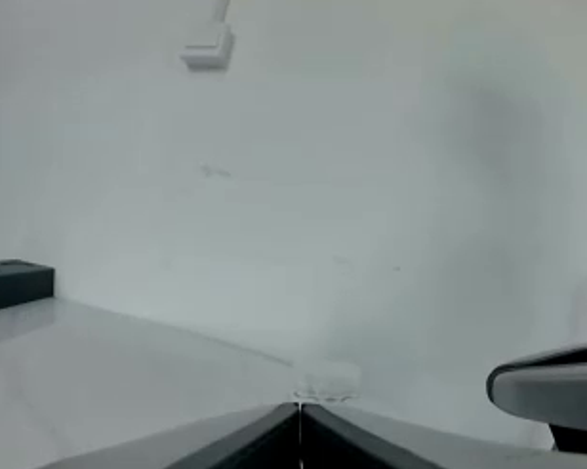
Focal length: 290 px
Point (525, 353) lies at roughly 504 mm from the camera.
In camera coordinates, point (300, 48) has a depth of 553 mm.
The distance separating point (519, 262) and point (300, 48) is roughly 641 mm.
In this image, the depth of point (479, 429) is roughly 501 mm.
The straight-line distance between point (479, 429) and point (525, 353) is 206 mm.
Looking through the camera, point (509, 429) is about 497 mm away.
